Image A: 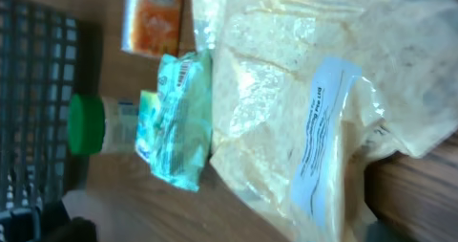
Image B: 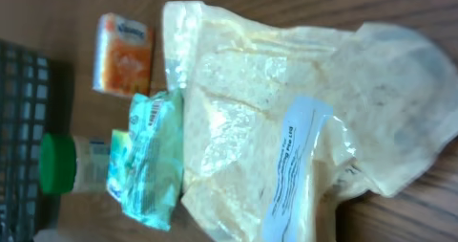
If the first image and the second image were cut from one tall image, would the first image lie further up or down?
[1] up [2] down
[2]
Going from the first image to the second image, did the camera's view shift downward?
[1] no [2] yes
[1]
